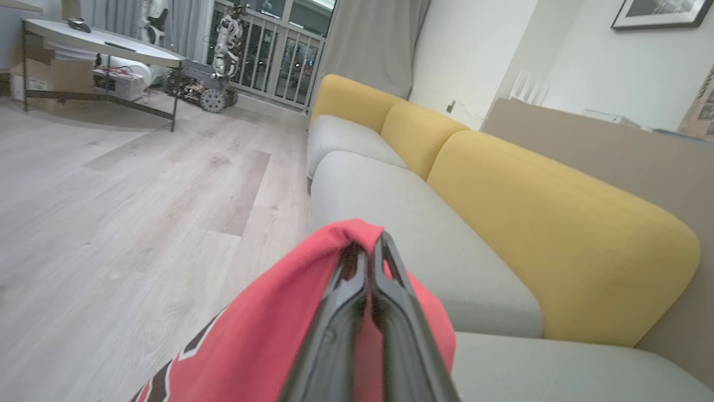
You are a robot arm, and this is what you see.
i need the depth for the low table at (102, 42)
Answer: 162 cm
Report the depth value at the spot at (546, 396).
Answer: 49 cm
how much deeper in the frame is the spot at (37, 95) than the spot at (647, 54)
Answer: 32 cm
Report the point-to-point distance between the spot at (647, 54) and the low table at (102, 42).
Answer: 268 cm
Identify whichever of the spot at (195, 18) and the spot at (472, 140) lies farther from the camera.
Answer: the spot at (195, 18)
In terms of depth, which comes first from the camera: the spot at (554, 285) or the spot at (124, 110)?
Answer: the spot at (554, 285)
